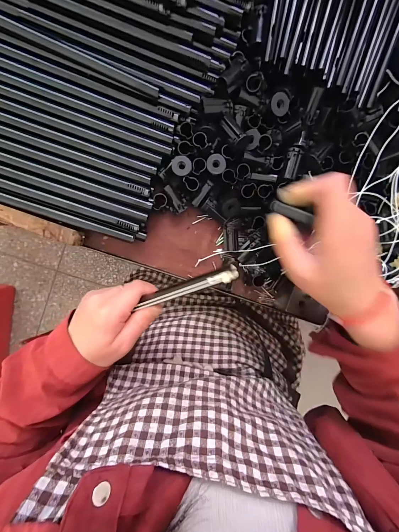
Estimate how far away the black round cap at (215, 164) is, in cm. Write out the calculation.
Endpoints: (215, 153), (215, 175)
True size ≈ 2.5 cm
Size in pixels = 175 - 153 = 22 px
Focal length ≈ 250 px
Distance = focal length * true size / size in pixels = 250 * 2.5 / 22 = 28.4 cm
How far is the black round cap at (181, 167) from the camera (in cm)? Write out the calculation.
Endpoints: (171, 166), (191, 166)
True size ≈ 2.3 cm
Size in pixels = 191 - 171 = 20 px
Distance = focal length * true size / size in pixels = 250 * 2.3 / 20 = 28.8 cm
